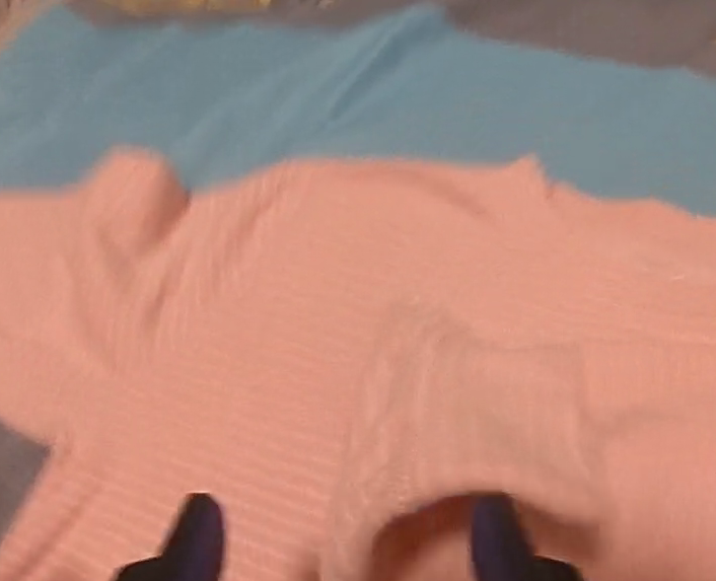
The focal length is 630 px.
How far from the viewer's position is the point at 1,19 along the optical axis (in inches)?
27.14

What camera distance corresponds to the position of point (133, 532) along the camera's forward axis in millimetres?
178

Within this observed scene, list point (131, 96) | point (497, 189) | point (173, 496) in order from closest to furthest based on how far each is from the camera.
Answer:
point (173, 496) < point (497, 189) < point (131, 96)

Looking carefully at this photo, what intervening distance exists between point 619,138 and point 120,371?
23.6cm

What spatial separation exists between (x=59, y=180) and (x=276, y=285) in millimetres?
189

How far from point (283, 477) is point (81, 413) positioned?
8.8 cm

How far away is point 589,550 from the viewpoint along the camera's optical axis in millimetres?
143

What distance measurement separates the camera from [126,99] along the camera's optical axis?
0.392 meters

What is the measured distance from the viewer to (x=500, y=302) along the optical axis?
212 millimetres

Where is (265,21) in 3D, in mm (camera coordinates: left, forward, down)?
(68, 431, -200)

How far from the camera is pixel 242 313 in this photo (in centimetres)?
23.1

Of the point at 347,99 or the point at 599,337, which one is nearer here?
the point at 599,337

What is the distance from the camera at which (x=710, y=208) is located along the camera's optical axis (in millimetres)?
227

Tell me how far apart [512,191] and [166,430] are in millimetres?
161

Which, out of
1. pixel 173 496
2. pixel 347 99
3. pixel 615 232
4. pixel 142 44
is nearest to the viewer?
pixel 173 496

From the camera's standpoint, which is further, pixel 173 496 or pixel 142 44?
pixel 142 44

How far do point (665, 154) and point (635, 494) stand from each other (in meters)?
0.168

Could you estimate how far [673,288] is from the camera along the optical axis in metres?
0.200

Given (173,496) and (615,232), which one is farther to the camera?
(615,232)

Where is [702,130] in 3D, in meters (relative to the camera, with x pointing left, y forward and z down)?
(-0.163, 0.260, -0.080)

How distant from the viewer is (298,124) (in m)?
0.312

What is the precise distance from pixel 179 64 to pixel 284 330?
27.8 cm

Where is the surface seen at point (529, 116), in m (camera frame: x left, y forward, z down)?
(-0.082, 0.286, -0.085)
